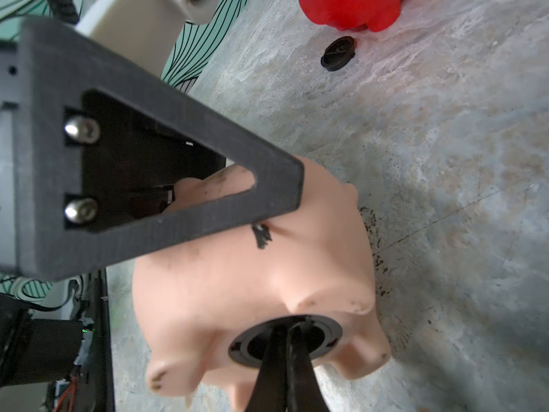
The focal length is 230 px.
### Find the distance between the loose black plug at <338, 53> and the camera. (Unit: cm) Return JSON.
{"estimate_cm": 22.5}

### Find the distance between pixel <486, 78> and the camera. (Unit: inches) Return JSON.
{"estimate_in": 5.5}

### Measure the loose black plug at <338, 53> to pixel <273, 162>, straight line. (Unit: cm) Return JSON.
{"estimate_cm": 20.8}

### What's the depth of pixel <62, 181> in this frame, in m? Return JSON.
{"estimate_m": 0.063}

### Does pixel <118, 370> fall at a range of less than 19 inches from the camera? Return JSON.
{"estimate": true}

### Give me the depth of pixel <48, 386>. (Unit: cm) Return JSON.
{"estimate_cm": 28.9}

